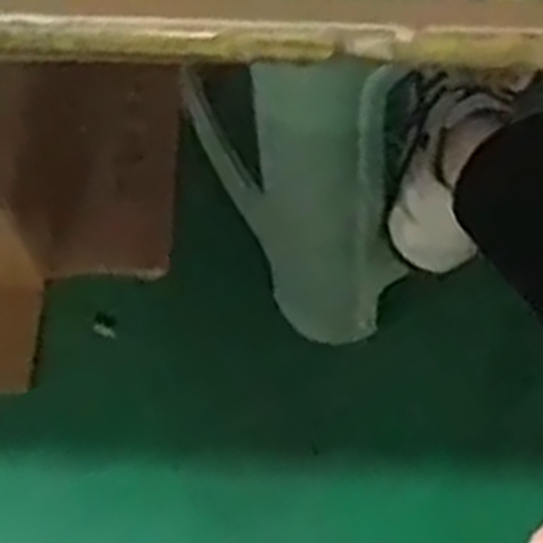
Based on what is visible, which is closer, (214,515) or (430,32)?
(430,32)

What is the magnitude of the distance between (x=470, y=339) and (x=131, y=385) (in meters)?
0.31

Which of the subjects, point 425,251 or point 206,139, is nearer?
point 425,251

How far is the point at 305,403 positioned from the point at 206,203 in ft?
0.67

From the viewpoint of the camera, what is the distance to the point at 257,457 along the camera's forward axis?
3.460 feet

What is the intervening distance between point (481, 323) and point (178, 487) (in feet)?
0.99

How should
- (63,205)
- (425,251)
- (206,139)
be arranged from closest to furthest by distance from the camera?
(425,251), (206,139), (63,205)

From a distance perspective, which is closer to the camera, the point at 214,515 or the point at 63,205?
the point at 214,515

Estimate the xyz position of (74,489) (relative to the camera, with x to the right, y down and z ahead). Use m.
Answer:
(-0.168, 0.186, 1.061)

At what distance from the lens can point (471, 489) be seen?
992 mm

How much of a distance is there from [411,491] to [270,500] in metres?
0.12

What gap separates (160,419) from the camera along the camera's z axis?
1.08 m

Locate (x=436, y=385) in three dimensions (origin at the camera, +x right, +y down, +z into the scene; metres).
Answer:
(0.146, 0.100, 1.022)

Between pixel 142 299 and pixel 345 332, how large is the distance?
0.648 ft

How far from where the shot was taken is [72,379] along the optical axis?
3.612 ft

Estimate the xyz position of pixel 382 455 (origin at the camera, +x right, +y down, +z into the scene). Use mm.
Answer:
(98, 160, 1028)

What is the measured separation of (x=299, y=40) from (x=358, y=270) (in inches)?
27.96

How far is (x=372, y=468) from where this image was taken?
1030 mm

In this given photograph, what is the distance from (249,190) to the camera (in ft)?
3.27

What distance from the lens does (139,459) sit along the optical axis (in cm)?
106.9

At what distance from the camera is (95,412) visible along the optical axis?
42.83 inches

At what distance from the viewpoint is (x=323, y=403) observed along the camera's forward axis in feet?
3.45

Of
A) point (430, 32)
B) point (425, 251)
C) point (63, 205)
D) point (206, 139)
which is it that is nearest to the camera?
point (430, 32)
